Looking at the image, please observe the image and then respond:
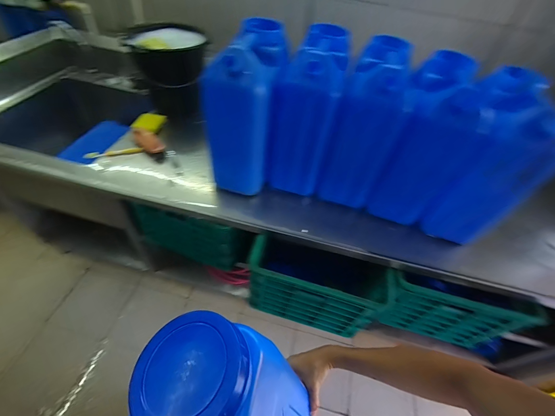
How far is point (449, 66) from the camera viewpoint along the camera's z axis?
678 millimetres

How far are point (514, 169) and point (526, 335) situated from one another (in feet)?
2.426

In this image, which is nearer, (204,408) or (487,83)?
(204,408)

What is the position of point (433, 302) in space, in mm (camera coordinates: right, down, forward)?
(473, 286, 810)

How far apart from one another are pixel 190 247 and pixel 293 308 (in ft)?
1.473

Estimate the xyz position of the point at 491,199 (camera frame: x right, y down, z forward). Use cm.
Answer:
(64.5, -2.6, 80.4)

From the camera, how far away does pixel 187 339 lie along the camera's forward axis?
292 mm

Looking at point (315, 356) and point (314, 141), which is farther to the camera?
point (314, 141)

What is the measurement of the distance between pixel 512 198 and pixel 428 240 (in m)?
0.240

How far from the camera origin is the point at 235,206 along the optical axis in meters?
0.900

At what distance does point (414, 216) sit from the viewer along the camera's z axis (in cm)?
106.7

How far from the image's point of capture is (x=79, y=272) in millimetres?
1459

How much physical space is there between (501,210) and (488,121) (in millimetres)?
340

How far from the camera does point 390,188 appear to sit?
3.490ft

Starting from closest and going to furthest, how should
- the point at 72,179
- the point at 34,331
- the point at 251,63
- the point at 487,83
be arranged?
1. the point at 251,63
2. the point at 487,83
3. the point at 72,179
4. the point at 34,331

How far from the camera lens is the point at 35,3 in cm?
122.2

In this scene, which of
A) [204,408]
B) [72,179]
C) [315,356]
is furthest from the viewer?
[72,179]

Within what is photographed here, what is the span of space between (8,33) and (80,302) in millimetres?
1404

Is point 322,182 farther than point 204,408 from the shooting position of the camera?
Yes

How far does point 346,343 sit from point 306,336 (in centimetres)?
20.0

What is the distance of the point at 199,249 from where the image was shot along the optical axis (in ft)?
3.369

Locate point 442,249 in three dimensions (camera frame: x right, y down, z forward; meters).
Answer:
(0.547, 0.137, 0.884)

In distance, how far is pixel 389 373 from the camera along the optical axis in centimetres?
44.8
